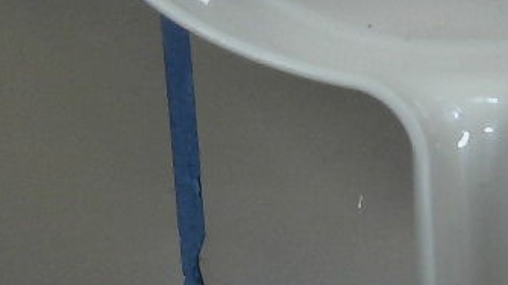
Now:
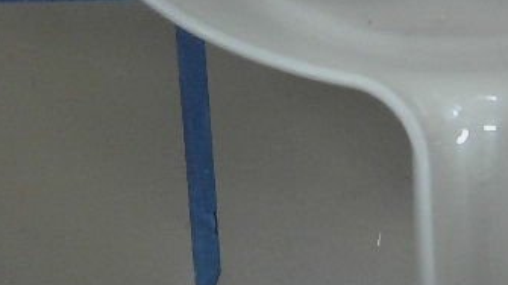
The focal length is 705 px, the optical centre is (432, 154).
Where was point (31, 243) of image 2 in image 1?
[20, 211]
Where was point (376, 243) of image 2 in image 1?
[358, 207]
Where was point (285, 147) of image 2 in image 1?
[268, 113]
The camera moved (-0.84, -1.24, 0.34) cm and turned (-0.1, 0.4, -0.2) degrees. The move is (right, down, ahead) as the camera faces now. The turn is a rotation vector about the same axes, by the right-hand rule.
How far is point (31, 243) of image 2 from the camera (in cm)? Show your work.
Same point in image 1: (20, 211)
Lens distortion: small
Corrected for the turn = (20, 211) rotated by (0.1, -0.4, 0.2) degrees = (13, 209)
Parallax in y = 209 − 243 = -34 px
Pixels from centre = 209 − 154 = 55 px
Depth = (focal length × move down − pixels from centre × move ahead) / parallax = (705 × (-1.24) − 55 × 0.34) / (-34) = (-874.2 − 18.7) / (-34) = -892.9 / (-34) = 26.3 cm
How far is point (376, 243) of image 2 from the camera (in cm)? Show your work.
Same point in image 1: (358, 207)
Lens distortion: small
Corrected for the turn = (358, 207) rotated by (0.1, -0.4, 0.2) degrees = (353, 206)
Parallax in y = 206 − 243 = -37 px
Pixels from centre = 206 − 154 = 52 px
Depth = (focal length × move down − pixels from centre × move ahead) / parallax = (705 × (-1.24) − 52 × 0.34) / (-37) = (-874.2 − 17.68) / (-37) = -891.88 / (-37) = 24.1 cm
